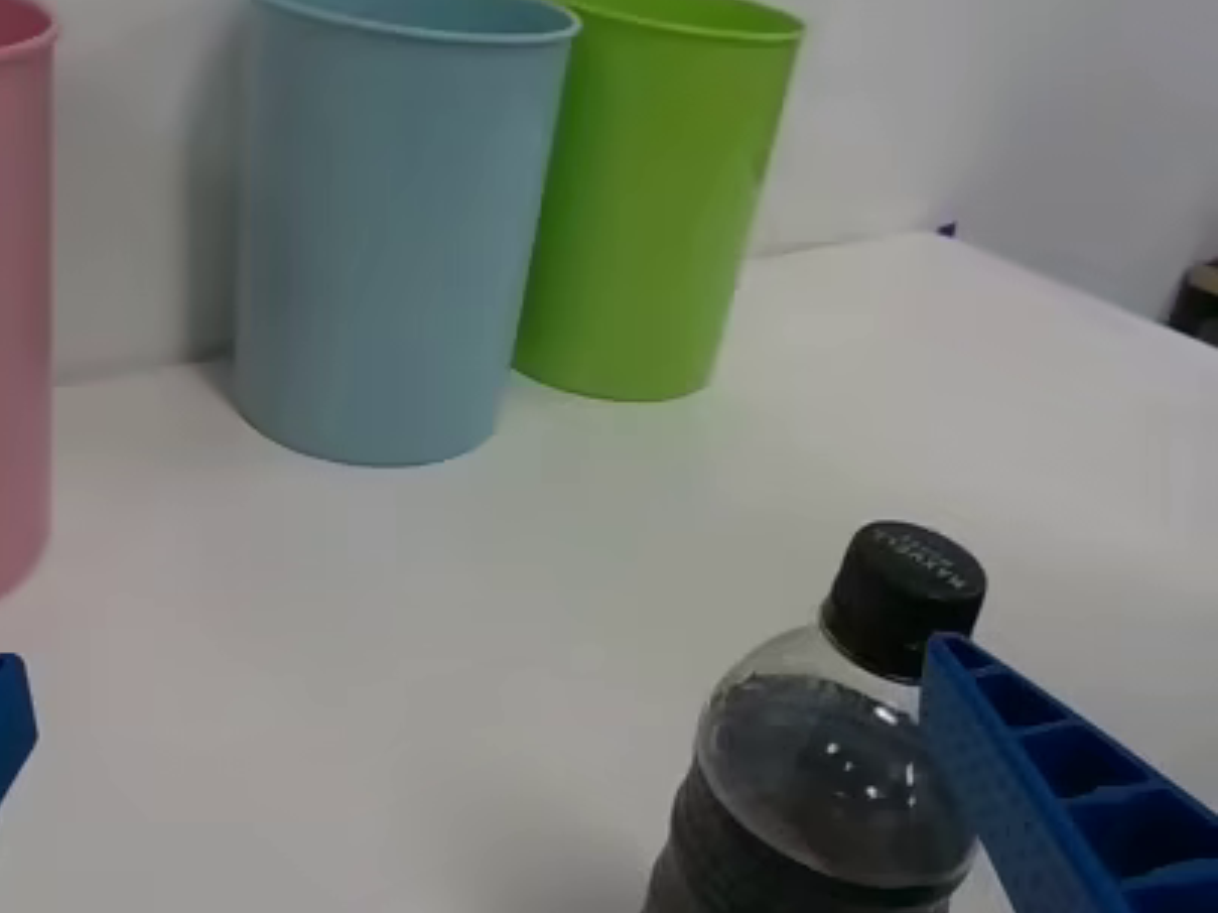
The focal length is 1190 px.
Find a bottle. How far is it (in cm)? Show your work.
Position in the image: (793, 884)
Edge pixels: (673, 812), (950, 898)
Span in the image = √((950 − 673)² + (898 − 812)²) = 290 px
Real span ≈ 6.5 cm
Distance = focal length × real span ÷ span in the image = 1190 × 6.5 ÷ 290 = 26.7 cm
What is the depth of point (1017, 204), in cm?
115.5
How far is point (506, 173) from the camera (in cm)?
55.7
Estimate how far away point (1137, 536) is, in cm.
63.8
